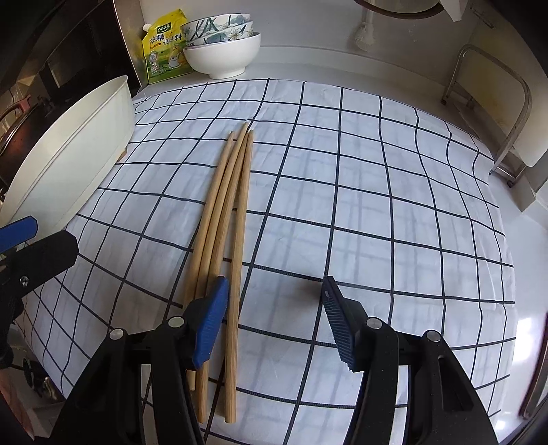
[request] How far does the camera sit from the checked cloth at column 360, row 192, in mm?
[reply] Roughly 155 mm.
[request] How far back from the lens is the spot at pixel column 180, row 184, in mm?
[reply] Depth: 164 mm.
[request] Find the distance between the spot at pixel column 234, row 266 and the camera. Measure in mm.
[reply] Around 127 mm.
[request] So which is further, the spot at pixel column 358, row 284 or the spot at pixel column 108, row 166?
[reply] I think the spot at pixel column 108, row 166.
